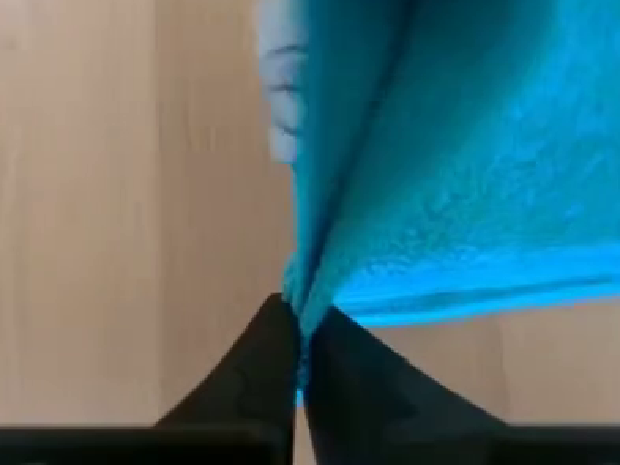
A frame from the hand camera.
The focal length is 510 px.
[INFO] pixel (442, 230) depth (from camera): 14 centimetres
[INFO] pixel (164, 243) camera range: 15 centimetres
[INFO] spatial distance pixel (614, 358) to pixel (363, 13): 11 centimetres
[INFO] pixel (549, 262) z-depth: 14 centimetres
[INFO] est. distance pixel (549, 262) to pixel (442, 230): 3 centimetres
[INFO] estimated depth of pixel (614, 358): 14 centimetres
